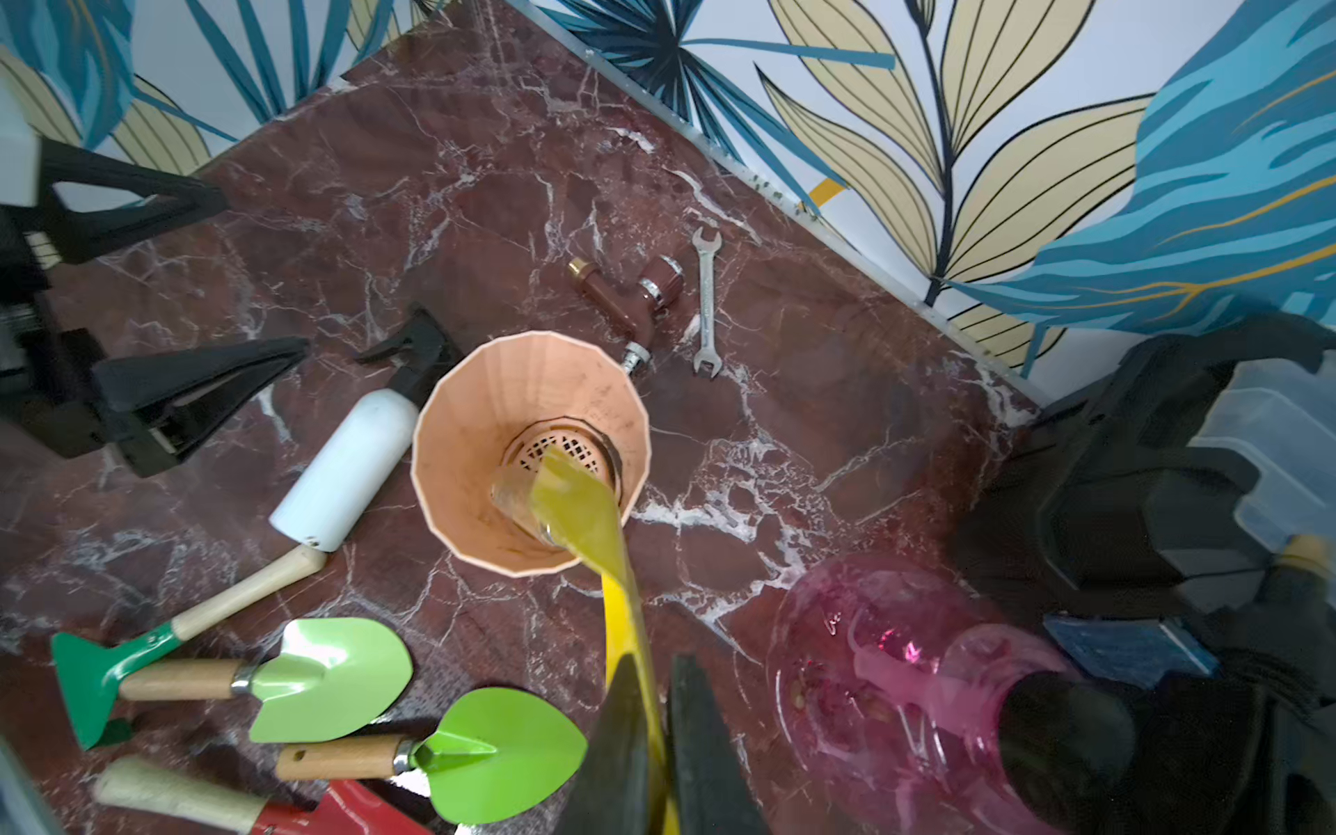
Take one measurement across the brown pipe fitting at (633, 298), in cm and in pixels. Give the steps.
Physical span ≈ 7.6 cm
Opposite edges: (606, 314), (682, 271)
Span in pixels = √((682 − 606)² + (314 − 271)²) = 87 px
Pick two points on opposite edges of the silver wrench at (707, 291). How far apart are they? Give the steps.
Physical span ≈ 12.3 cm
Opposite edges: (707, 240), (707, 365)
Span in pixels = 365 − 240 = 125 px
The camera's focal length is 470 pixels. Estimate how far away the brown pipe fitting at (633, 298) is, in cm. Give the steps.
Distance from the camera = focal length × physical span / span in pixels = 470 × 7.6 / 87 = 41.1 cm
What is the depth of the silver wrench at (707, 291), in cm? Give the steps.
Distance from the camera = focal length × physical span / span in pixels = 470 × 12.3 / 125 = 46.2 cm
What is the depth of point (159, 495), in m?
0.368
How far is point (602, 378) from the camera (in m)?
0.324
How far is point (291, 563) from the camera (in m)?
0.341
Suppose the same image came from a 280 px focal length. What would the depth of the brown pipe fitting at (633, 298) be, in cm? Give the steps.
Distance from the camera = focal length × physical span / span in pixels = 280 × 7.6 / 87 = 24.5 cm
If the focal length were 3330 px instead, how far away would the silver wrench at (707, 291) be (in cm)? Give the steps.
Distance from the camera = focal length × physical span / span in pixels = 3330 × 12.3 / 125 = 327.7 cm
